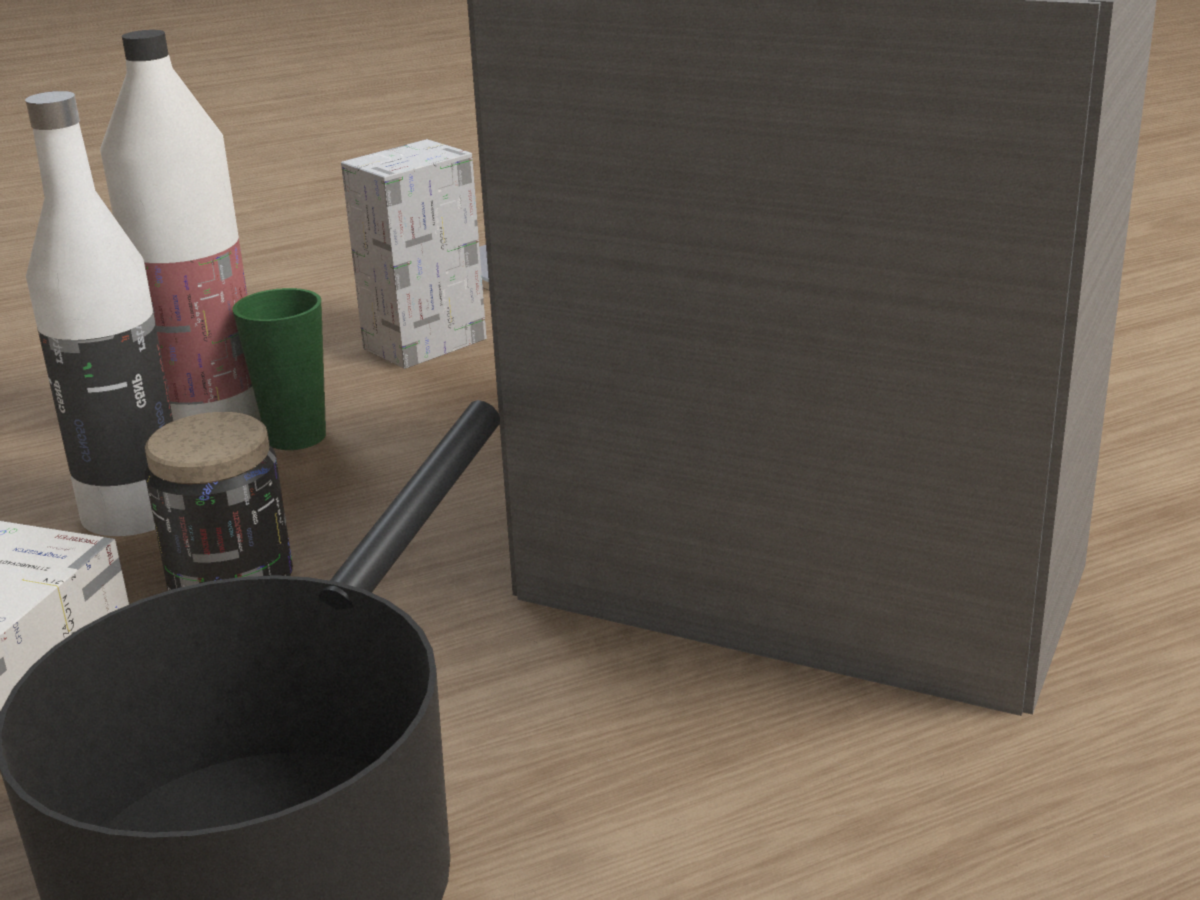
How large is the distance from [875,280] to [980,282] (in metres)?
0.053

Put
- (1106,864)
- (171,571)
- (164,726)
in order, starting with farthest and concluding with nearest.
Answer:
1. (171,571)
2. (164,726)
3. (1106,864)

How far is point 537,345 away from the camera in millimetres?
883

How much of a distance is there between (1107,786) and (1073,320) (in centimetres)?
24.7

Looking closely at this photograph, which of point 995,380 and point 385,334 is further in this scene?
point 385,334

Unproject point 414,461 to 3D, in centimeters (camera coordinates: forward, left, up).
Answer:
(115.4, 14.1, -0.9)

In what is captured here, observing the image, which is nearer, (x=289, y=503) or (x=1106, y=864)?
(x=1106, y=864)

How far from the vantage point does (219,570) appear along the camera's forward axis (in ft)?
3.141

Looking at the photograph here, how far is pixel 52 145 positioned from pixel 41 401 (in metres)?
0.369

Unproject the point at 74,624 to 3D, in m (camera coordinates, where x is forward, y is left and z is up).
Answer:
(0.921, 0.319, -0.106)

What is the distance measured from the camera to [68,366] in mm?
1011

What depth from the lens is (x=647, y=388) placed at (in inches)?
33.97

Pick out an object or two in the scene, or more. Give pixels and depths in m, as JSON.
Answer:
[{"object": "box", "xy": [415, 251], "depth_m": 1.275}, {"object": "jar", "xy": [216, 500], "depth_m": 0.936}]

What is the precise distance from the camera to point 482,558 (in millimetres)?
1024

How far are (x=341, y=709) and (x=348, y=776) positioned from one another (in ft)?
0.119

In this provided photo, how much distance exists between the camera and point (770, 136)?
76.5 centimetres

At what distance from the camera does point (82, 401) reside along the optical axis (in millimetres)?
1022

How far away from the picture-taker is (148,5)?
2850 millimetres
